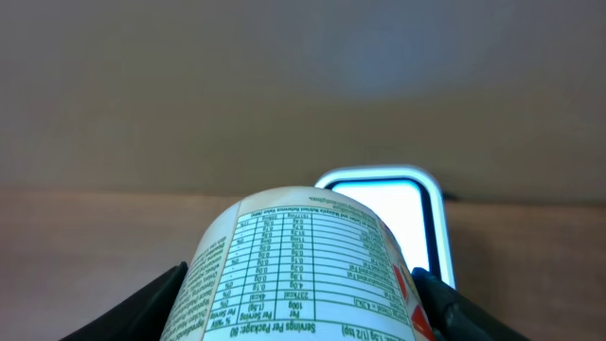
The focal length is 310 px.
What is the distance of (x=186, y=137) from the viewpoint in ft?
1.016

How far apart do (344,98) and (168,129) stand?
0.180 m

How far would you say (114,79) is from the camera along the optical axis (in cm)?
26.6

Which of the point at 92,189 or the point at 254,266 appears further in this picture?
the point at 92,189

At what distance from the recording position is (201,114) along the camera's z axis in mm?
279

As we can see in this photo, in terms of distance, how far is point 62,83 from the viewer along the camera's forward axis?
284mm

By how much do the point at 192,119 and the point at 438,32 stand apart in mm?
214

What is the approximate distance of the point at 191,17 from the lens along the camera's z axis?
0.683ft

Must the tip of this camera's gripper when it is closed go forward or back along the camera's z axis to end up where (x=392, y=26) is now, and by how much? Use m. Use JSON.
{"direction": "forward", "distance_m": 0.092}

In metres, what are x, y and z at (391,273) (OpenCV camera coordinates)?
(0.023, 0.026, 0.075)

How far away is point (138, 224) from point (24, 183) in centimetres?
23.9

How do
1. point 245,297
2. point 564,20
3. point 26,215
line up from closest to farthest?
point 245,297 < point 564,20 < point 26,215

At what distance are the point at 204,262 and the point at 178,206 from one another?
299 millimetres

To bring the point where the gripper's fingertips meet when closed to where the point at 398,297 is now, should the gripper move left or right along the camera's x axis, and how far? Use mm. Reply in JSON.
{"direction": "right", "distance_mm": 23}

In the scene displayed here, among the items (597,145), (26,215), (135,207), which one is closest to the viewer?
(597,145)

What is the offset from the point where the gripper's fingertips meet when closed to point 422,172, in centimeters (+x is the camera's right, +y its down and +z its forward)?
(8.4, -3.3, 11.4)

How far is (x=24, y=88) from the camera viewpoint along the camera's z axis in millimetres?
299

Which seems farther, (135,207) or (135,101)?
(135,207)

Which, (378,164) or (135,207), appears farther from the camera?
(135,207)

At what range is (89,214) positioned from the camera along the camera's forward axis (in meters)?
0.375

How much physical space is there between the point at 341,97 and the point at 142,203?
0.910 ft

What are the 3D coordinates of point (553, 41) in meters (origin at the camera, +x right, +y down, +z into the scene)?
(0.146, -0.074, 0.176)

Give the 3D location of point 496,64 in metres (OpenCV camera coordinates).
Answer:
(0.124, -0.066, 0.193)

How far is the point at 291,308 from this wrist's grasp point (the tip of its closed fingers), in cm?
3.7

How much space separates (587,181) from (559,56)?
133mm

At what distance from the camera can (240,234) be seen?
0.258 ft

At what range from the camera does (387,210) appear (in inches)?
8.09
